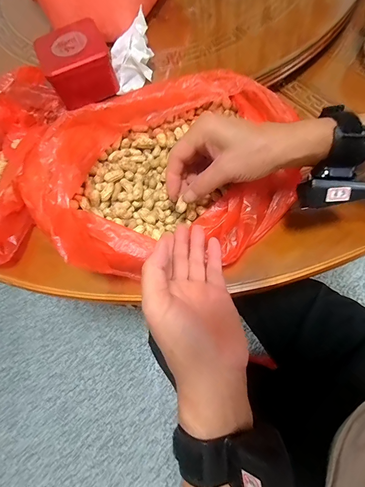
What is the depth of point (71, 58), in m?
0.40
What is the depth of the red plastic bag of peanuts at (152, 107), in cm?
37.1
